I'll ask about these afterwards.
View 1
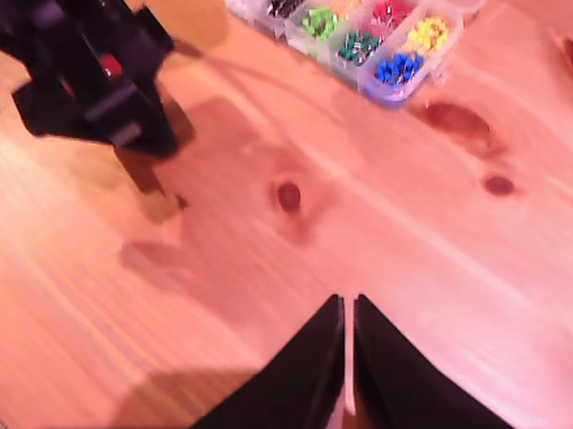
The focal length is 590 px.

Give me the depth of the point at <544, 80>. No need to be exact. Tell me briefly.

Depth: 30 centimeters.

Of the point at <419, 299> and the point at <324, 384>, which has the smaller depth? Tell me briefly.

Pretty sure it's the point at <324, 384>.

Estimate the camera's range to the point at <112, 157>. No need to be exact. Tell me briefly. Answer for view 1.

Approximately 30 centimeters.

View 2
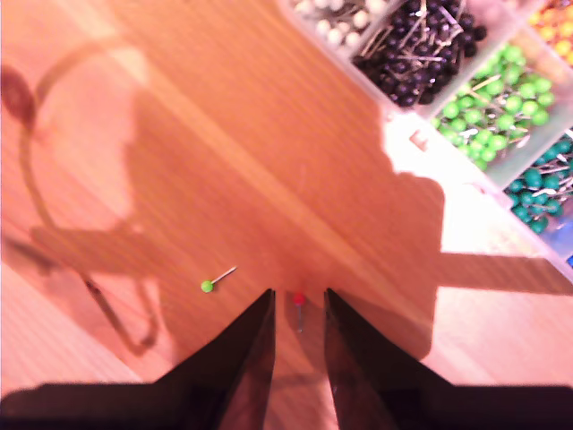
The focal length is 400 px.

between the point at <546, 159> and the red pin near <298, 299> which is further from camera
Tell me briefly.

The red pin near <298, 299>, by depth.

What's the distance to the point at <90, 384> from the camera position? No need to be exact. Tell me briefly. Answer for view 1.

It's roughly 26 centimeters from the lens.

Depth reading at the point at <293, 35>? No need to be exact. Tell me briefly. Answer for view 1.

Its depth is about 31 centimeters.

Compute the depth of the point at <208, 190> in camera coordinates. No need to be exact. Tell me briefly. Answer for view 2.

The camera is 13 centimeters from the point at <208, 190>.

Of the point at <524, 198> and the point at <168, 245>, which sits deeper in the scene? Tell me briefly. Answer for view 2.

The point at <168, 245>, by depth.

